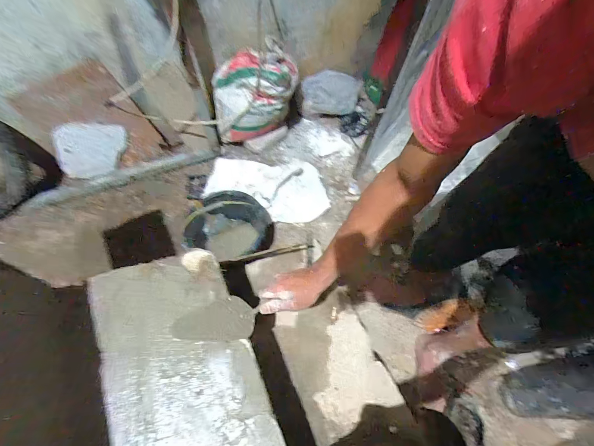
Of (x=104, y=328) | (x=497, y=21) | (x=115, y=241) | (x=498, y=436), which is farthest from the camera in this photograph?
(x=115, y=241)

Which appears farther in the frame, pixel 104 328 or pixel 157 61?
pixel 157 61

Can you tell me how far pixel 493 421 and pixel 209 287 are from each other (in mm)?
1035

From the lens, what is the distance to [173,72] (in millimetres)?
1077

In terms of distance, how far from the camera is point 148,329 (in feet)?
1.781

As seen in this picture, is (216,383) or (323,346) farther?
(323,346)

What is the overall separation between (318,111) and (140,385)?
129.5 centimetres

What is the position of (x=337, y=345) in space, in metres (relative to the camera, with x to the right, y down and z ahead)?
(0.109, 0.328, 0.778)

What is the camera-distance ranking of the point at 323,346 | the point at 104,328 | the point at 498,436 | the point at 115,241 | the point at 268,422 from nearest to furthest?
the point at 268,422, the point at 104,328, the point at 323,346, the point at 498,436, the point at 115,241

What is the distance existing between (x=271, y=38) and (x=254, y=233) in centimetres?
74.0

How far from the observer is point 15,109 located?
1026 mm

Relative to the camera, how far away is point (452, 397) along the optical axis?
0.963m

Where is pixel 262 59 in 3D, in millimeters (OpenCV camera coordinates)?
(-125, -597, 1061)

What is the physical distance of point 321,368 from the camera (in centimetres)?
74.7

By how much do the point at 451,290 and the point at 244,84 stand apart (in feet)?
3.561

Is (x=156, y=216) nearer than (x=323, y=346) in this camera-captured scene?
No

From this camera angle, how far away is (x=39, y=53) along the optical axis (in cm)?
93.9

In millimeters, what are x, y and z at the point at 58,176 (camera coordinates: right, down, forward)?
(-1007, -197, 1223)

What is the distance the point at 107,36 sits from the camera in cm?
96.8

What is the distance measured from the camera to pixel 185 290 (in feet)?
1.911

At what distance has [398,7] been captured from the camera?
1364 mm

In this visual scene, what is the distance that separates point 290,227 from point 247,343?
2.314 feet

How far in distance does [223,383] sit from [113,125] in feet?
3.789
